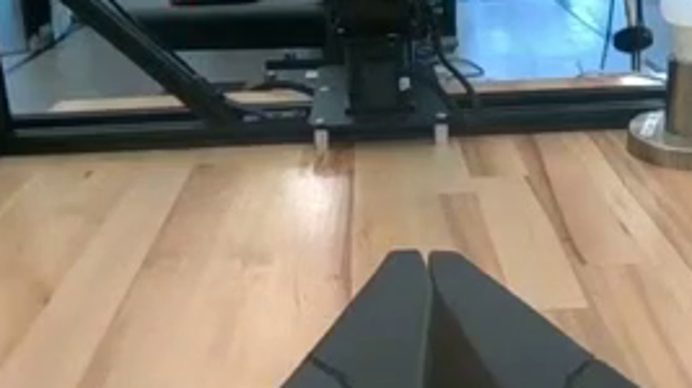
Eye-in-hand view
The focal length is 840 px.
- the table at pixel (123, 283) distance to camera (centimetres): 52.9
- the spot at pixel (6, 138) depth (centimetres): 76.8
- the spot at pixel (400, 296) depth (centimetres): 9.1
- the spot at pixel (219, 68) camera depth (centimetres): 112.2
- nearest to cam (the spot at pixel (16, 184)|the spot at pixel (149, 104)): spot at pixel (16, 184)
